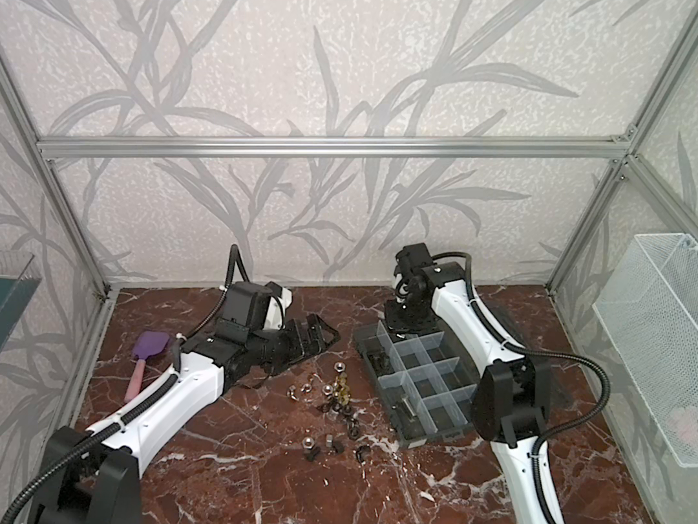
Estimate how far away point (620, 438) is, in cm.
102.1
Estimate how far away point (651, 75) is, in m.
0.88
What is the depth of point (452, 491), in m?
0.90
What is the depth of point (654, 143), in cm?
93.7
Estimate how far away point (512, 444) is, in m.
0.68
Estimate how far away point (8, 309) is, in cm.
70.4
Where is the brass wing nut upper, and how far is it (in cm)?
(344, 393), 102.4 cm
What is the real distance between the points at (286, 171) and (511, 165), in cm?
48.9
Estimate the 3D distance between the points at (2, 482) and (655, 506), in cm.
124.6
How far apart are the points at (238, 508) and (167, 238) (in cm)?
66.2
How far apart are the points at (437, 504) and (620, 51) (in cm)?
88.4
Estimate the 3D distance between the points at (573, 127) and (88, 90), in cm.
95.3
